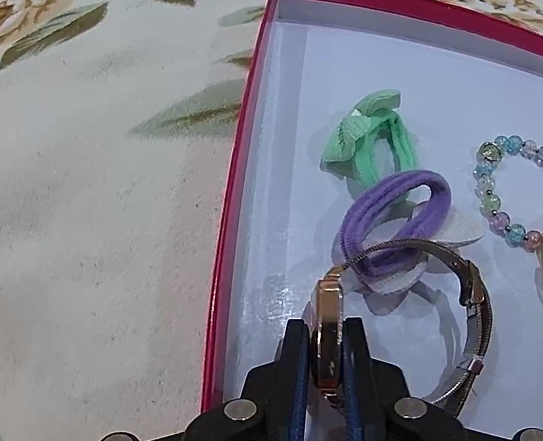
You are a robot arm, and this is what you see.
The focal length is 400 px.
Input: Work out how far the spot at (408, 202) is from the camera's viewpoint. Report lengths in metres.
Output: 0.155 m
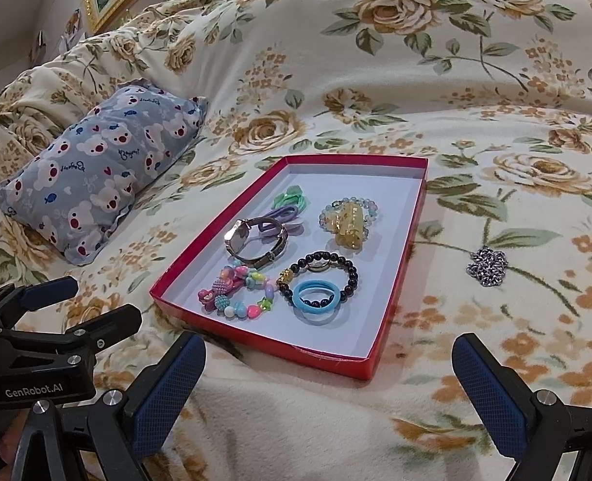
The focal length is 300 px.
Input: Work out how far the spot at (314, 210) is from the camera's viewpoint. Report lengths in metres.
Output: 0.356 m
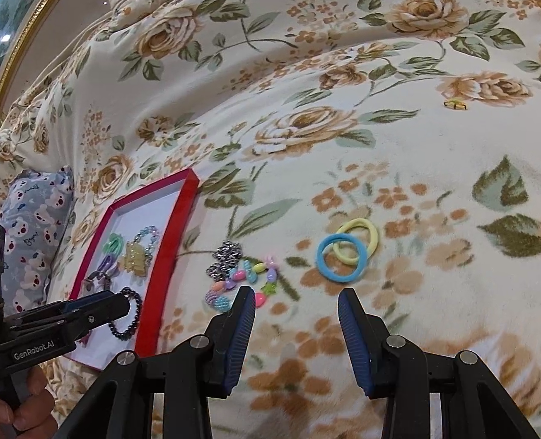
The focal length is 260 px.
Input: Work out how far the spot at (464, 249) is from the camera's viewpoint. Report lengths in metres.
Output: 0.132 m
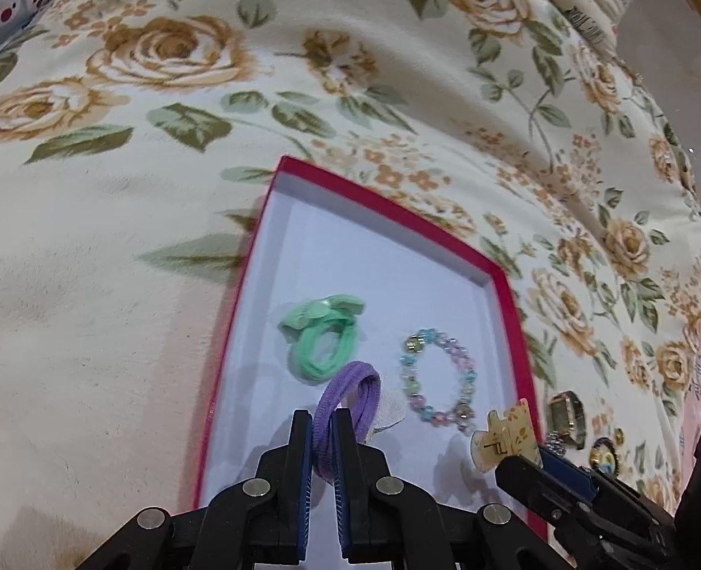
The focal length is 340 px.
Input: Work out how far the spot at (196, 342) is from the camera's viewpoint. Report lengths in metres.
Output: 0.151 m
